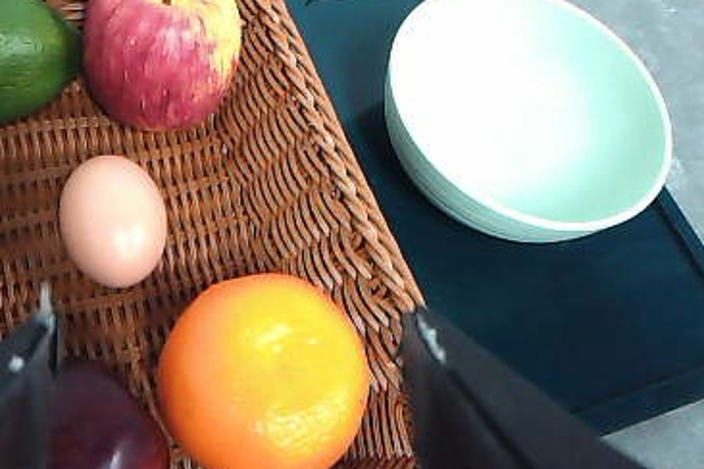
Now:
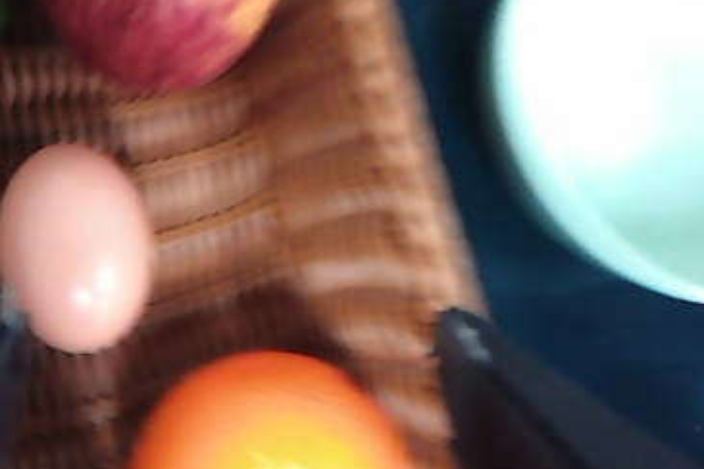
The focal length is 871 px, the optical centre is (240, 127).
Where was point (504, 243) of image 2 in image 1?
[423, 244]
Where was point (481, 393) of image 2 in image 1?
on the gripper
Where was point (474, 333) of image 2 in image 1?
on the gripper
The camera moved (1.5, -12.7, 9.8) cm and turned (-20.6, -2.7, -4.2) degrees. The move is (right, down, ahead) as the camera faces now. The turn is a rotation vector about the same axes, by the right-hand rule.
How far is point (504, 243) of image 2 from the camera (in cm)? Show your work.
Match in image 1: (423, 244)
Lens distortion: small
Without the rotation = (423, 244) rotated by (20.6, 2.7, 4.2) degrees = (472, -58)
Shift in y = -58 - 243 = -301 px
Pixels from centre = -58 - 127 = -185 px
Depth = (focal length * move down - pixels from centre * move ahead) / shift = (871 * (-12.7) - (-185) * 9.8) / (-301) = (-11061.7 - (-1813)) / (-301) = -9248.7 / (-301) = 30.7 cm
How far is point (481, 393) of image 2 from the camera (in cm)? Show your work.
Match in image 1: it moves with the camera, so can't triangulate
Estimated depth ~ 10.9 cm
